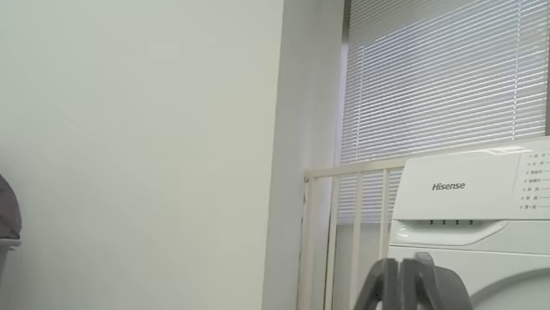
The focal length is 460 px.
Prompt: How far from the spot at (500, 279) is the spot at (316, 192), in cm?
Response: around 132.9 centimeters

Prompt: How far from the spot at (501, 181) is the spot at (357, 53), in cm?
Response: around 139.9 centimeters

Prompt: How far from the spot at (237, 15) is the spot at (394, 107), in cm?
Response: around 61.1 centimeters

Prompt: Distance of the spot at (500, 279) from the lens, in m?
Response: around 0.423 meters

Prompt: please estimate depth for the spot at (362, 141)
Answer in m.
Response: around 1.692 meters

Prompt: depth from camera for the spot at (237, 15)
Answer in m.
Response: around 1.624 meters

